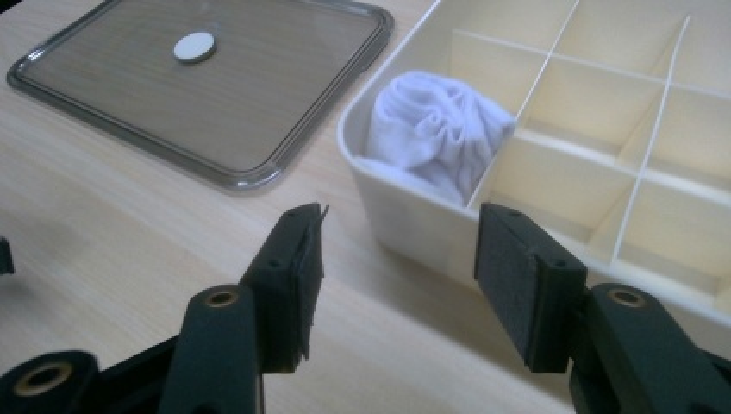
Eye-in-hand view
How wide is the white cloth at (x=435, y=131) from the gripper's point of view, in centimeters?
Approx. 5.7 cm.

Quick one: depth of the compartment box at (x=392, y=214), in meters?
Approx. 0.168 m.

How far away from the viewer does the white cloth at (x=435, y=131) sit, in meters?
Approx. 0.157 m.

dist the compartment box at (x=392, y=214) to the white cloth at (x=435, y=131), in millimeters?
Approx. 40 mm.

